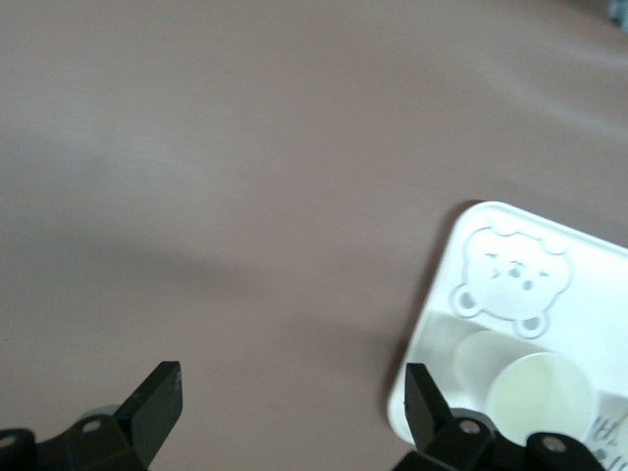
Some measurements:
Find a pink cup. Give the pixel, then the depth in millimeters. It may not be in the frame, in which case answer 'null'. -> null
